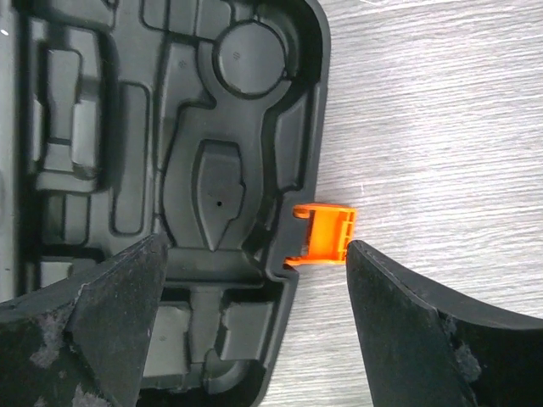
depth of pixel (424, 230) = 0.24 m
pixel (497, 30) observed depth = 0.22 m
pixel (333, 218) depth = 0.20 m
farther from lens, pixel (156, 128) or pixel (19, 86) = Pixel (156, 128)
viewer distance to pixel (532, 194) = 0.23 m
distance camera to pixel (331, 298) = 0.24 m
